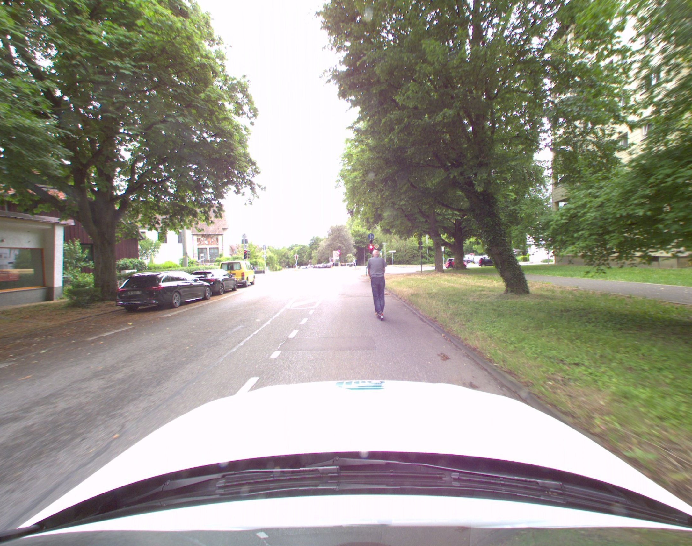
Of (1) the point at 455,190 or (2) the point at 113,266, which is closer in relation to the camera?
(1) the point at 455,190

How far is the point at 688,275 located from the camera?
1256 cm

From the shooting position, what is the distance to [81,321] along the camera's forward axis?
9.90 meters

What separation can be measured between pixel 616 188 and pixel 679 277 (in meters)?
12.2

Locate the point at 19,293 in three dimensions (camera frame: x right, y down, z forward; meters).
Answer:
(-14.91, 0.92, 14.70)

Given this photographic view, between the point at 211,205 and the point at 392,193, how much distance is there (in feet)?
25.6

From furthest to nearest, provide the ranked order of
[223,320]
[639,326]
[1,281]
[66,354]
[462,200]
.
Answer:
[1,281] > [462,200] > [223,320] > [66,354] > [639,326]

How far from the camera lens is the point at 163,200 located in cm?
1352

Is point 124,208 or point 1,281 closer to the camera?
point 124,208

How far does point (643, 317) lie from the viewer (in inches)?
225

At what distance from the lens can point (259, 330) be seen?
24.0ft

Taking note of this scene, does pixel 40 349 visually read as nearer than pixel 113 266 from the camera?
Yes

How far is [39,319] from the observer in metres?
10.1

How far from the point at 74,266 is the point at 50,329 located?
12668 millimetres

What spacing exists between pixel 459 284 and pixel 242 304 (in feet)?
30.6

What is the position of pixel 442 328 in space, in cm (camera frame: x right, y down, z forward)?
(212, 118, 670)

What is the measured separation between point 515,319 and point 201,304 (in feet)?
38.3

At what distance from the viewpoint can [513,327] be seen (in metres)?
5.89

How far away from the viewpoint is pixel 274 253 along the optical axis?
79.2 meters

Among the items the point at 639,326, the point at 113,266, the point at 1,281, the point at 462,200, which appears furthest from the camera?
the point at 1,281

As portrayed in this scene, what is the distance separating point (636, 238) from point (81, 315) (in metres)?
14.8

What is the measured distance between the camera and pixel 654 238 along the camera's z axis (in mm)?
4128

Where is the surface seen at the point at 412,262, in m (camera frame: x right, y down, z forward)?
(13.11, -2.16, 60.31)
